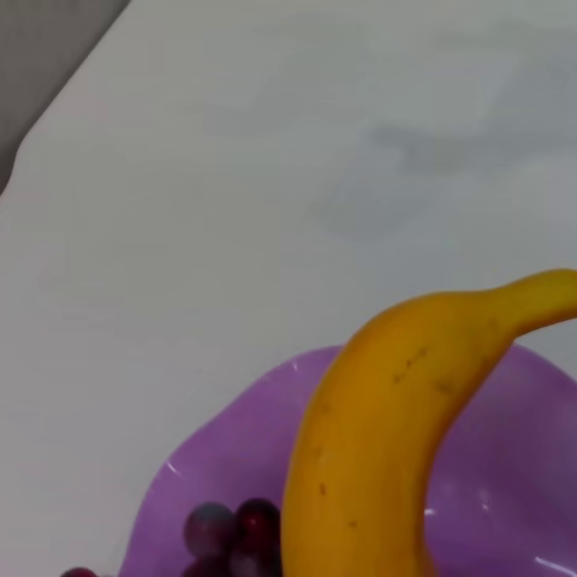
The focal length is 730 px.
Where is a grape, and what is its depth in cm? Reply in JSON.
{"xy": [257, 517], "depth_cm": 24.7}
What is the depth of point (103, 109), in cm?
53.5
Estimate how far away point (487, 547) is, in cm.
26.1
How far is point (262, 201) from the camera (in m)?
0.41
